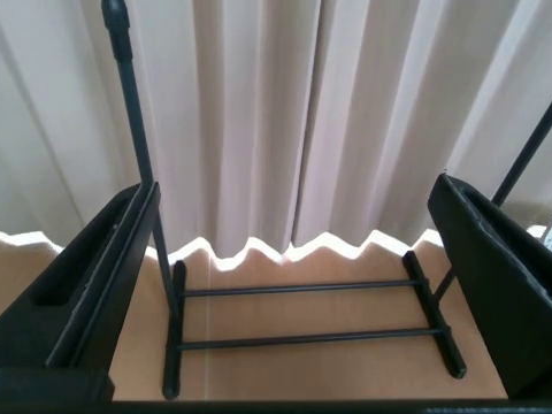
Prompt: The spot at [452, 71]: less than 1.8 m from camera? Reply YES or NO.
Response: YES.

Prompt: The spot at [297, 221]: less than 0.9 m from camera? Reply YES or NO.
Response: NO.

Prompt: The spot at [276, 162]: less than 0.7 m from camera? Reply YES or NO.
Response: NO.

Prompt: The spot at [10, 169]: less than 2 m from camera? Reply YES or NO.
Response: YES.

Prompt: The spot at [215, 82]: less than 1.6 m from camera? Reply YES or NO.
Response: YES.

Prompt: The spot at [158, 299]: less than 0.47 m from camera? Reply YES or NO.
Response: NO.

